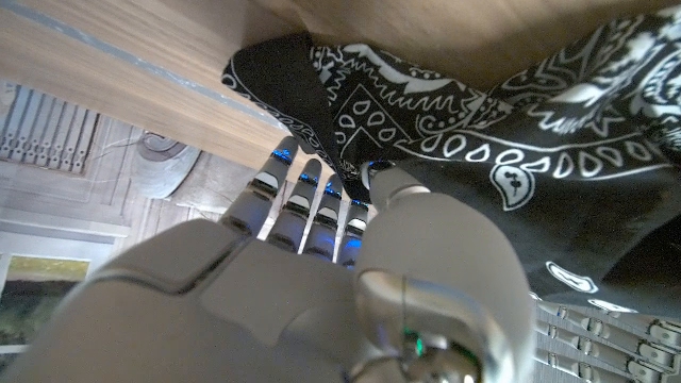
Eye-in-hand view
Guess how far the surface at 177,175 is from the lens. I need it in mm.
Somewhere near 427mm.
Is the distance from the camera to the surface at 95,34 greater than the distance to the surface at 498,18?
yes
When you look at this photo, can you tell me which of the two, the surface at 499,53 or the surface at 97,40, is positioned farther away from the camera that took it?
The surface at 97,40, by depth.
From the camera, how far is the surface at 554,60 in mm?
94mm or so.
